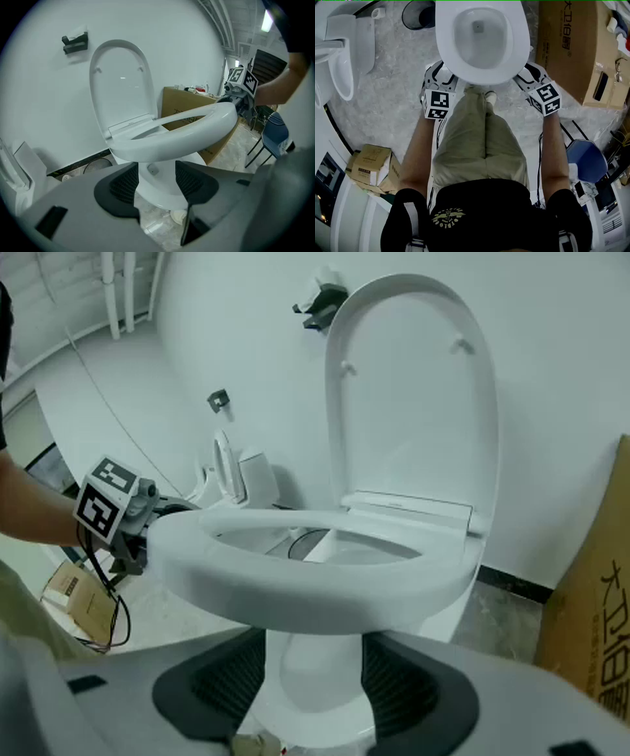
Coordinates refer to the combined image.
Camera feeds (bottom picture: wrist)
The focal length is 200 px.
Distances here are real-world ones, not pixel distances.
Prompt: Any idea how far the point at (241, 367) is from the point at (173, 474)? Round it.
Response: 1.73 meters or so.

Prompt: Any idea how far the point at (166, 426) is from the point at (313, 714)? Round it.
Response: 2.84 meters or so.

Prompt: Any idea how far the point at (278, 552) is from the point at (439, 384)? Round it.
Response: 1.22 meters or so.

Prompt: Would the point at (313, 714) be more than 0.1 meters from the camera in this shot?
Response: Yep.

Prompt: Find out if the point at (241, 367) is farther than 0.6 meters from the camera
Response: Yep.

